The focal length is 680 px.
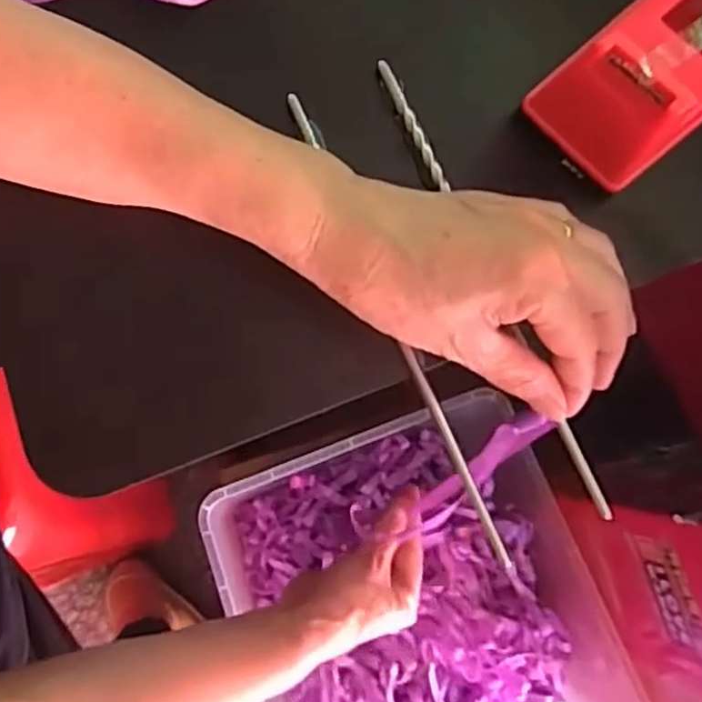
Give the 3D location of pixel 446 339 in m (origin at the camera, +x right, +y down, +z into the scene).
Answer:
(0.034, -0.008, 0.278)

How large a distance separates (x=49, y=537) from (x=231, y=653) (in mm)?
251

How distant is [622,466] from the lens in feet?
2.722

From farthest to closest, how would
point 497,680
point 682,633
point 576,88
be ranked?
point 497,680 → point 682,633 → point 576,88

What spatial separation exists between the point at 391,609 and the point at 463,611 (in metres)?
0.168

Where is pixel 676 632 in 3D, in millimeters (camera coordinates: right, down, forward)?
(214, 181, 562)

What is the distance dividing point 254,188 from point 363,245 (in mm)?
48

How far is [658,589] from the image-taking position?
572mm

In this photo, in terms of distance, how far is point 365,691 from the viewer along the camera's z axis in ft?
2.239

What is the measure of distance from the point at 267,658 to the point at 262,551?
256mm

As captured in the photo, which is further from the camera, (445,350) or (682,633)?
(682,633)

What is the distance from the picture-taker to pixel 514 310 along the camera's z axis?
270 mm

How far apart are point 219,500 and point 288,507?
12.3 centimetres

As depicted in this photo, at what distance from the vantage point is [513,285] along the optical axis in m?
0.261

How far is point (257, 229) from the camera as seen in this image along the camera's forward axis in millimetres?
266

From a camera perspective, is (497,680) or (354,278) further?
(497,680)

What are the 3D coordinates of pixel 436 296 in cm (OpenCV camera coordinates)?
(3.0, -2.3, 26.3)

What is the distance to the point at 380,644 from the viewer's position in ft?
2.235

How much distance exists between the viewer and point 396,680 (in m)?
0.677

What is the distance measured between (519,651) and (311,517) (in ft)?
0.691

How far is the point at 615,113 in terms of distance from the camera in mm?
293

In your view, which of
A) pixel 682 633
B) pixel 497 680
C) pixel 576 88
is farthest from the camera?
pixel 497 680

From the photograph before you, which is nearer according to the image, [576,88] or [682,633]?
[576,88]
